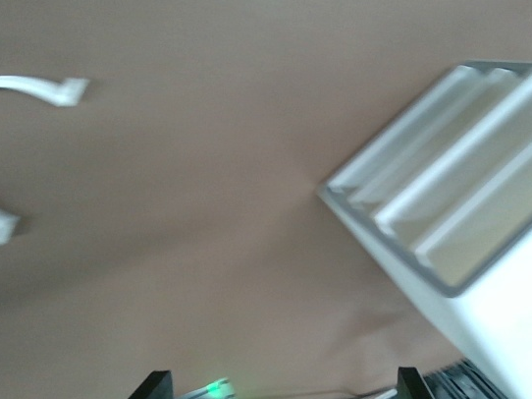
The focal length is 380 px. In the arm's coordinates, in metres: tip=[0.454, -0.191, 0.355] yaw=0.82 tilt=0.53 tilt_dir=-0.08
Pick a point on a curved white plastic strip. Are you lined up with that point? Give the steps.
Curved white plastic strip: pixel (65, 94)
Where the gripper would land: (199, 152)
Error right in the picture ≈ -0.120 m
Error up in the picture ≈ 0.079 m
Picture right, in the arm's axes = (cos(yaw), sin(yaw)) = (cos(0.82), sin(0.82)) = (0.682, 0.731)
Picture up, in the arm's axes = (-sin(yaw), cos(yaw)) = (-0.731, 0.682)
Move = error right × picture right + error up × picture up = -0.120 × (0.682, 0.731) + 0.079 × (-0.731, 0.682) = (-0.140, -0.034) m
Goal = tip + move = (0.454, -0.191) + (-0.140, -0.034) = (0.314, -0.225) m
Distance to move = √((-0.140)² + (-0.034)²) = 0.144 m
Lined up (within 0.02 m)? 0.144 ≥ 0.02, so no
